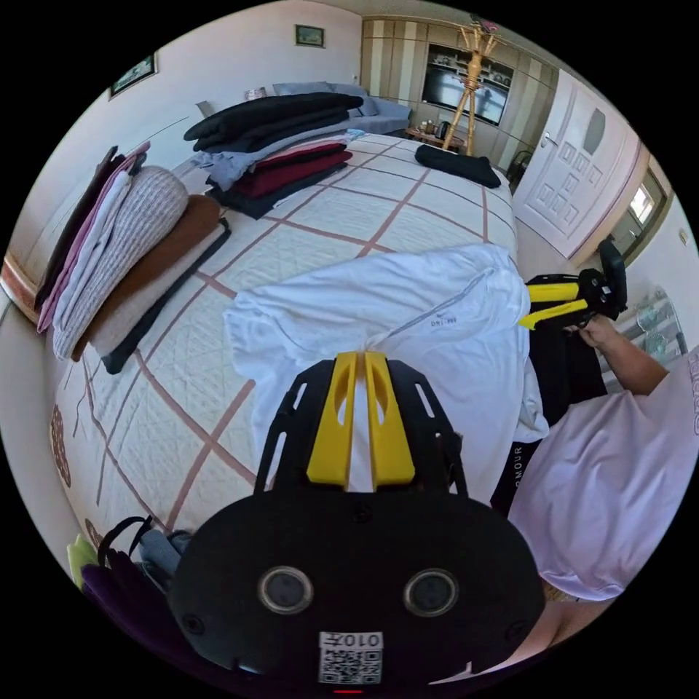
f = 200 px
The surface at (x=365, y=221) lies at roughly 34.2 cm from the camera.
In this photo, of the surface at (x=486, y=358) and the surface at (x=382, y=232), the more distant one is the surface at (x=382, y=232).
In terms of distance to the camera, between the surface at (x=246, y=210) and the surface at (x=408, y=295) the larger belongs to the surface at (x=246, y=210).
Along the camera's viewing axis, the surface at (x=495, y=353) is 25.7 cm out.
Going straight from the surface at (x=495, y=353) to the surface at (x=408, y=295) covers 15.5 cm.
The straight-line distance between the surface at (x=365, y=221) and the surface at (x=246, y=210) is 27.4 cm.
